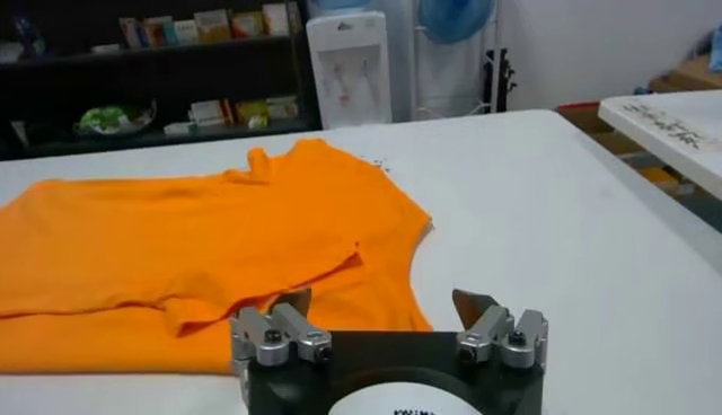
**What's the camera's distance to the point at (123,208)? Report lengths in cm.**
44.9 cm or so.

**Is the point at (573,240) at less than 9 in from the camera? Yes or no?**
No.

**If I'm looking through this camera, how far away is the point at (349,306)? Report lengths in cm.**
I'd estimate 27.7 cm.

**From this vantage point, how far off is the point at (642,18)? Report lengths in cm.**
166.1 cm.

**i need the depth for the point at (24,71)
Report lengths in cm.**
182.6 cm or so.

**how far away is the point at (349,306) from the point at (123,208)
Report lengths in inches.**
About 13.4 in.

